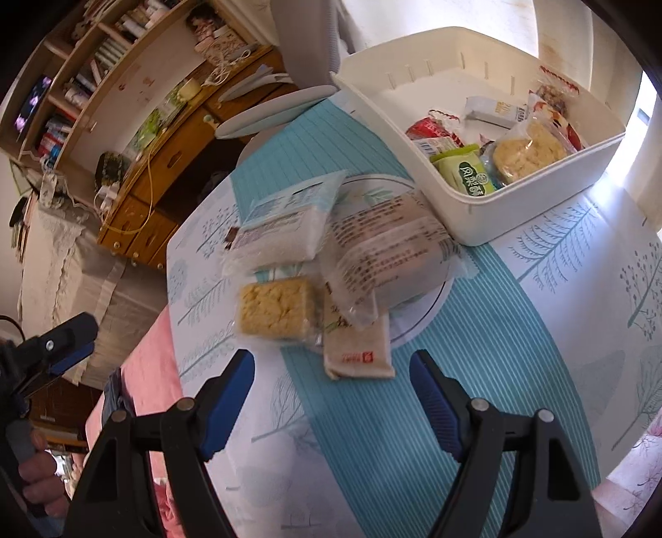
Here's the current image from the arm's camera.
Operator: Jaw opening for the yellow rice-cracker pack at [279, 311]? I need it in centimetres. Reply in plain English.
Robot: Close to 6.2 centimetres.
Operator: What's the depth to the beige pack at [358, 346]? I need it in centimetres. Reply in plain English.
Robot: About 20.8 centimetres.
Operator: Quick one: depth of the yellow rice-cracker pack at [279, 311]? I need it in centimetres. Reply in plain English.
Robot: I'd estimate 23.6 centimetres.
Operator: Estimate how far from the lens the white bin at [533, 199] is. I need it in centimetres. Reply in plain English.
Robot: Somewhere near 13.9 centimetres.
